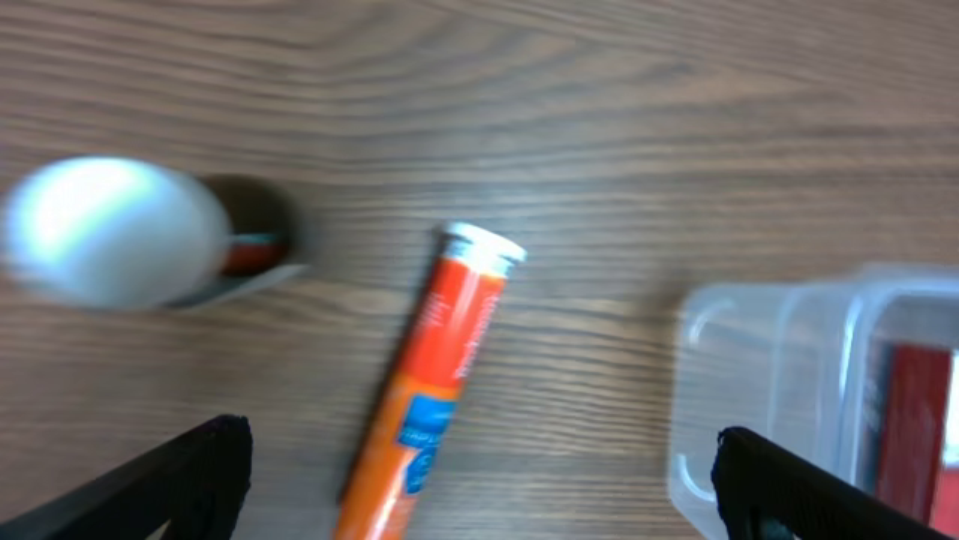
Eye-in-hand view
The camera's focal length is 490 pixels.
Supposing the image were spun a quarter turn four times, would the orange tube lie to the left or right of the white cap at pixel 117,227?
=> Right.
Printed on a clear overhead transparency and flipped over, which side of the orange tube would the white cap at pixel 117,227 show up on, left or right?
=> Right.
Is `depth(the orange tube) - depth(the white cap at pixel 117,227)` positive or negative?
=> Positive.
